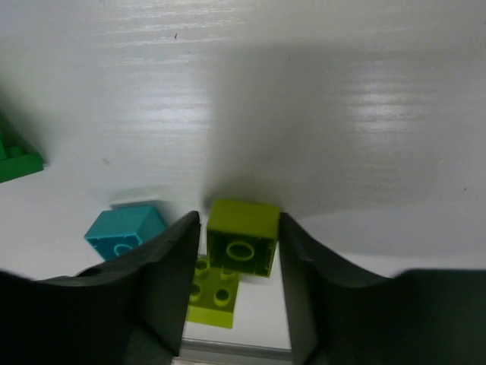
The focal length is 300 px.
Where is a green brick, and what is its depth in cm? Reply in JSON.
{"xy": [241, 228], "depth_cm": 13.4}
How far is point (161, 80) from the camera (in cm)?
11.3
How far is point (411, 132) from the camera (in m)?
0.113
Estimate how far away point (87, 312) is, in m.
0.051
